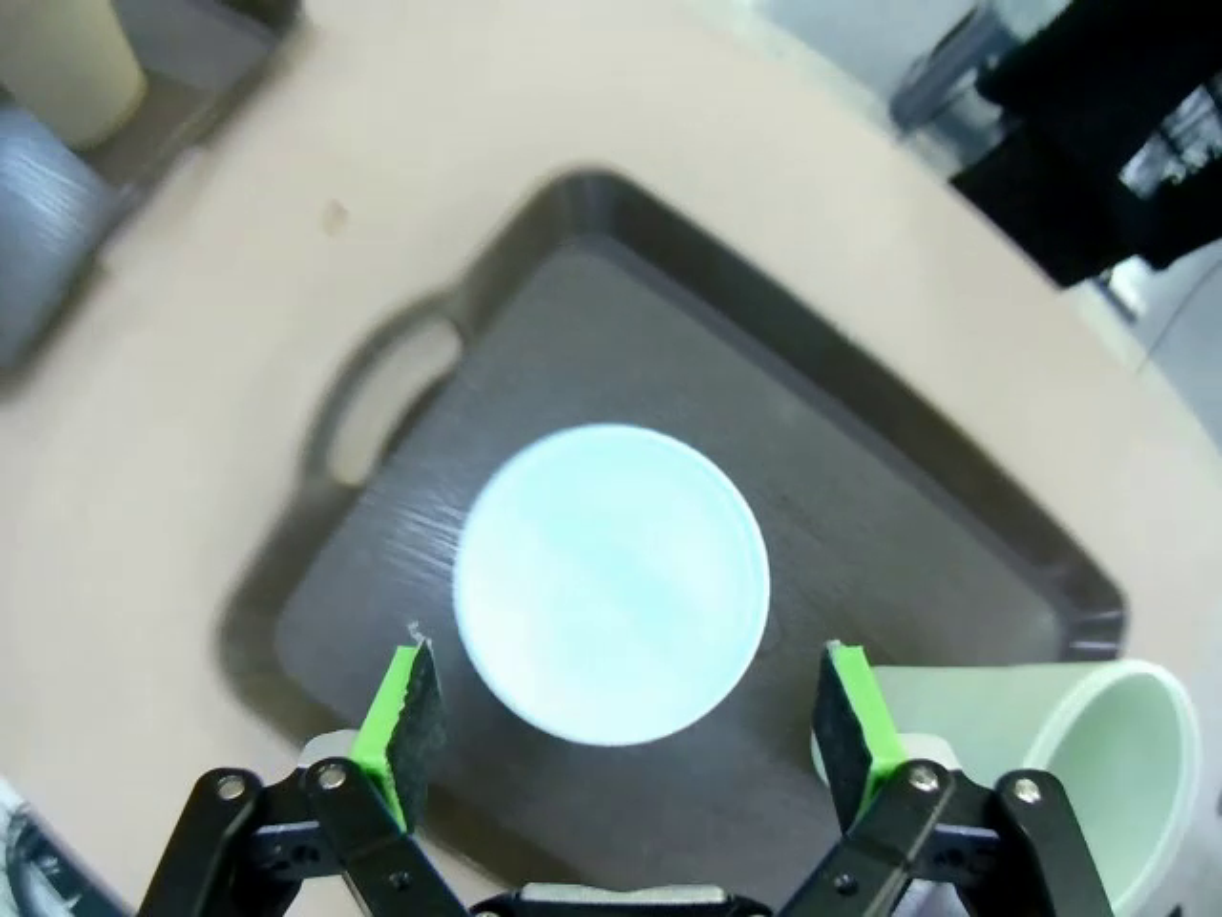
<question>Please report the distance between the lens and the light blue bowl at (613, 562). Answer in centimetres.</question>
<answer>24.4 cm, roughly.</answer>
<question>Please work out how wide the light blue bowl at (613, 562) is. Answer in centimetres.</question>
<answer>Around 11.3 cm, I'd say.</answer>
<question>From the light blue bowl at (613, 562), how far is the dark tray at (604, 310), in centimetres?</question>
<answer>Just about 12.8 cm.</answer>
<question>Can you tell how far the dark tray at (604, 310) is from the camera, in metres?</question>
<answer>Roughly 0.314 m from the viewpoint.</answer>
